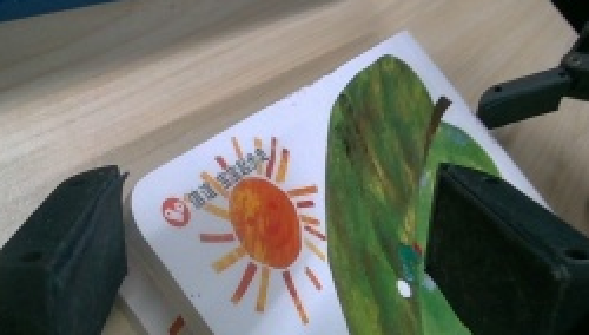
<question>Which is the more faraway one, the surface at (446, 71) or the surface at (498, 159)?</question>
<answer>surface at (446, 71)</answer>
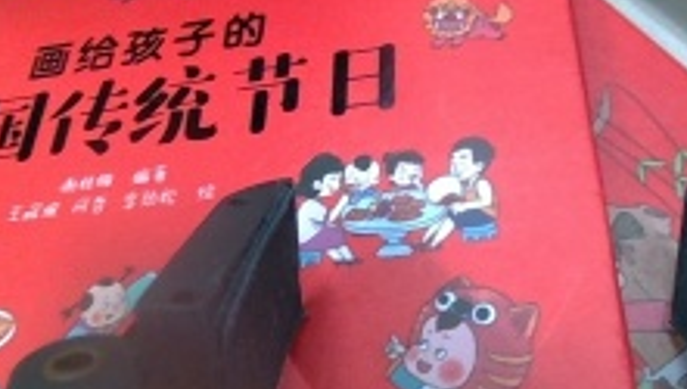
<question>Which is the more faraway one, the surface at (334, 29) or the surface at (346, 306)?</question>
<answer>surface at (334, 29)</answer>
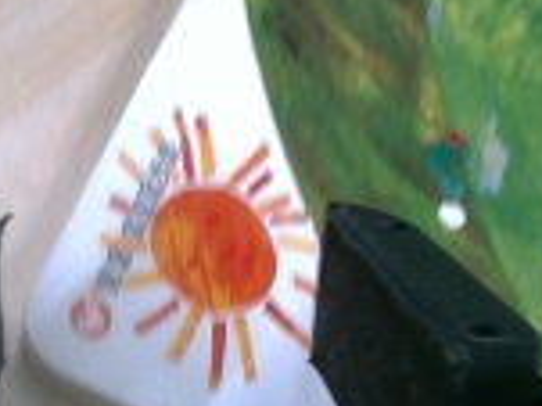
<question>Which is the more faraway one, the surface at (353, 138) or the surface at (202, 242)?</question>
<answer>surface at (353, 138)</answer>
